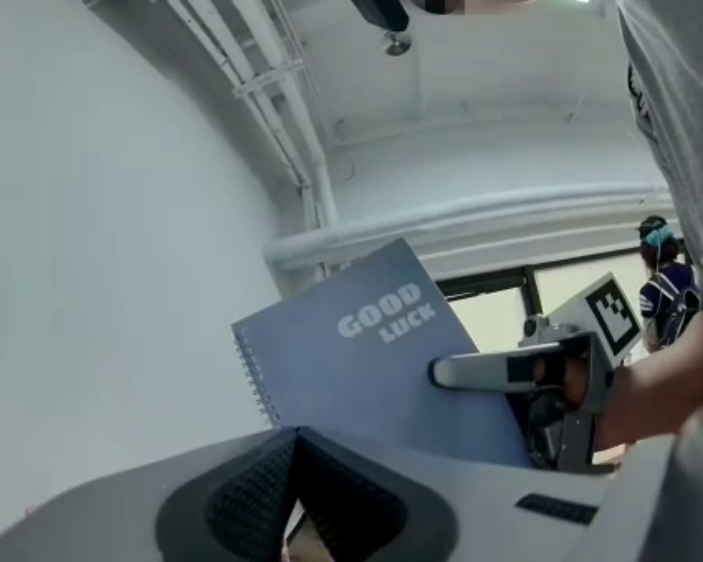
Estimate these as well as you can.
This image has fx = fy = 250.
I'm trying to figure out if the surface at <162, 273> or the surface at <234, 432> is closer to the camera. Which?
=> the surface at <162, 273>
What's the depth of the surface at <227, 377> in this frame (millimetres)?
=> 914 millimeters
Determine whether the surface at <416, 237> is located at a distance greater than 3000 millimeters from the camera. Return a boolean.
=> false
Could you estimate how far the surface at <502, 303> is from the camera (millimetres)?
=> 2366 millimeters
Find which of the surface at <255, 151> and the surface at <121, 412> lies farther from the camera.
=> the surface at <255, 151>
